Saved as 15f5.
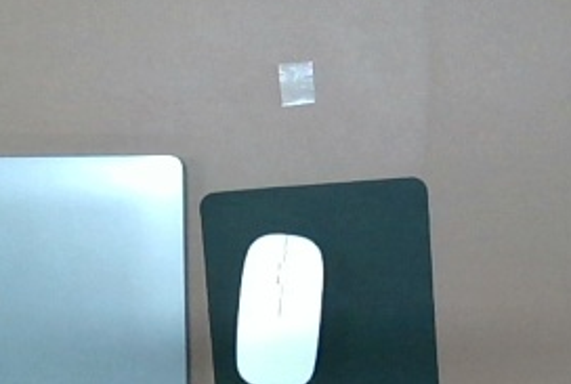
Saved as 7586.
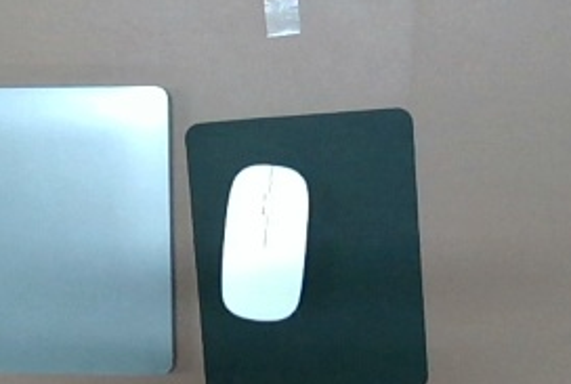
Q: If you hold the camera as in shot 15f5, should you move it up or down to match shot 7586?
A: down
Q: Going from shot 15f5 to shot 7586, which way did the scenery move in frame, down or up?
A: up
